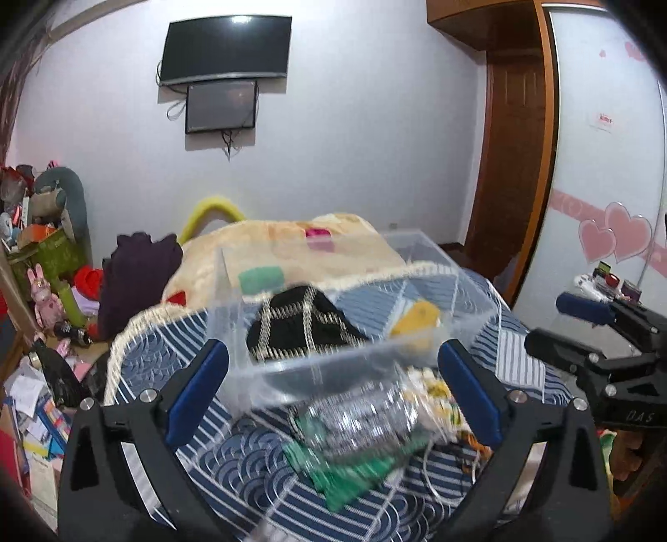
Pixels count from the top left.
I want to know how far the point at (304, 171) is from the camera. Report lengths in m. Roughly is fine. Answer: 1.5 m
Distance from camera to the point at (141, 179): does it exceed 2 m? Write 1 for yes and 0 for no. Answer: 0
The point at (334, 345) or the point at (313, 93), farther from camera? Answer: the point at (313, 93)
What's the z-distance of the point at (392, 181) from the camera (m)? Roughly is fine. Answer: 1.8 m
